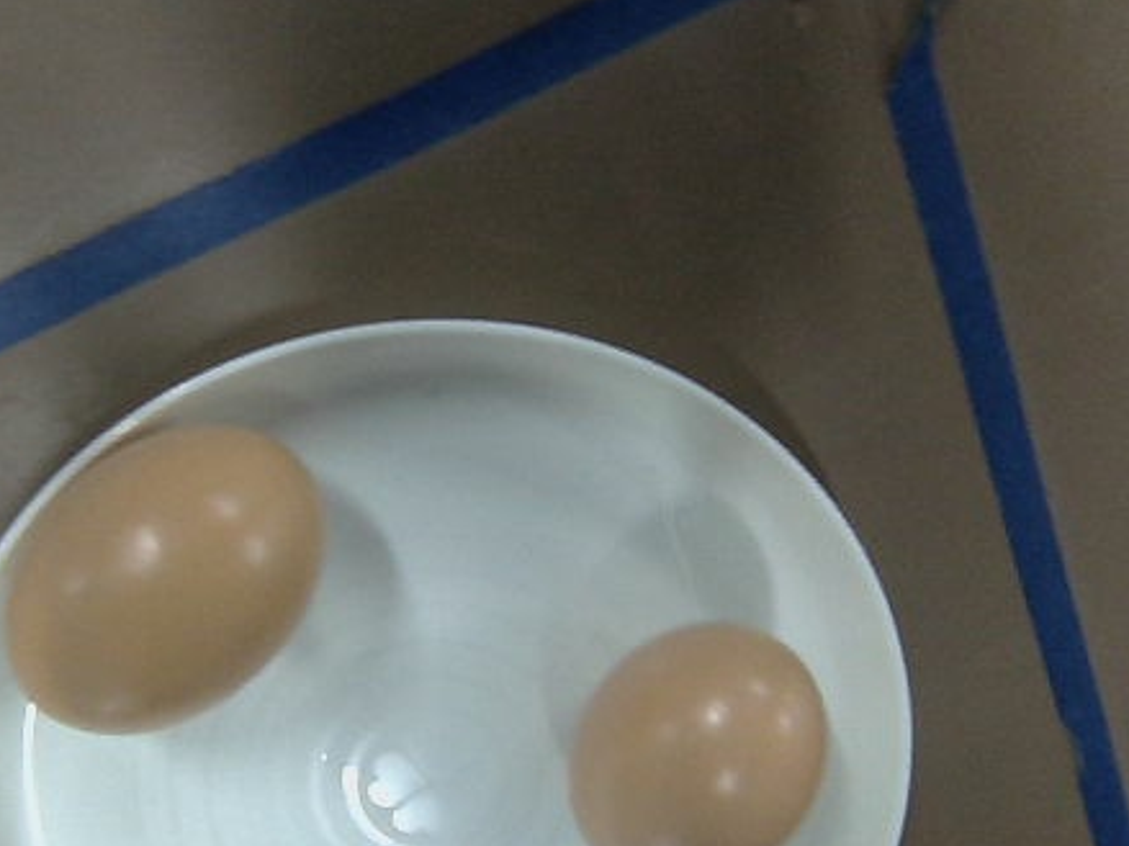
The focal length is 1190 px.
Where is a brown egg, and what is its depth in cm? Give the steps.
Pixel: (163, 577)
Endpoints: (37, 703), (290, 450)
Size in pixels = sqrt((290 - 37)**2 + (703 - 450)**2) = 358 px
Physical size ~ 5.7 cm
Depth = focal length * physical size / size in pixels = 1190 * 5.7 / 358 = 18.9 cm
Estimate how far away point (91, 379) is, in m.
0.206
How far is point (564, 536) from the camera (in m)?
0.221
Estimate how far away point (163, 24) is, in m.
0.189
